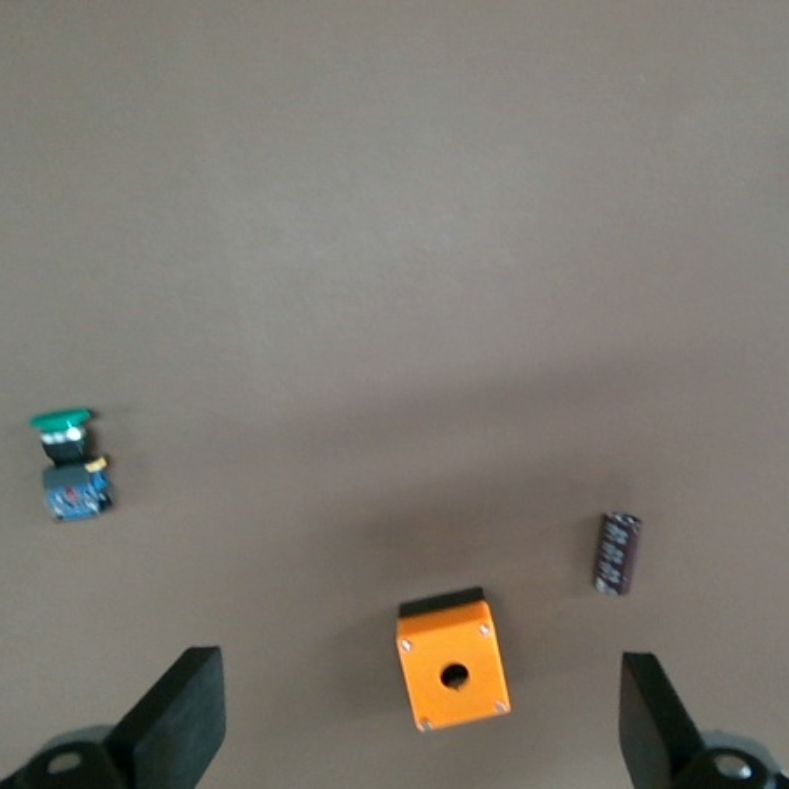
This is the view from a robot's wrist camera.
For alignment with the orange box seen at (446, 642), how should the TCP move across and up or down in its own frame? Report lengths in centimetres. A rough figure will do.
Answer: Left: 1 centimeter; down: 14 centimeters.
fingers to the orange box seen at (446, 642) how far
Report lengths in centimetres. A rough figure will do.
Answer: 35 centimeters.
